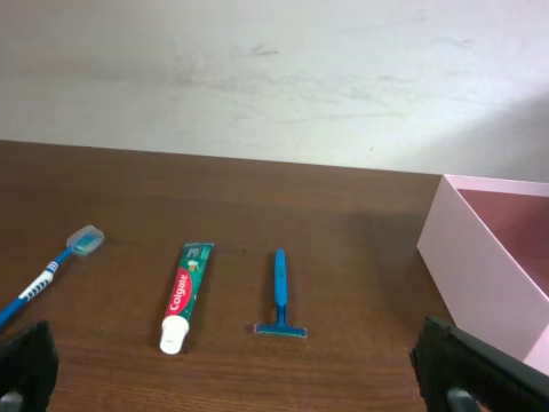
<question>With y pointing up, when moving the mouse from the toothpaste tube to the cap at (x=175, y=326), is the vertical offset positive or negative?</question>
<answer>negative</answer>
<question>If y grows downward from the top of the photo, does the cap at (x=175, y=326) have a bigger y than the toothpaste tube?</question>
<answer>yes</answer>
<question>Which way should the cap at (x=175, y=326) slide to get closer to the centre of the photo, left or right?</question>
<answer>right</answer>
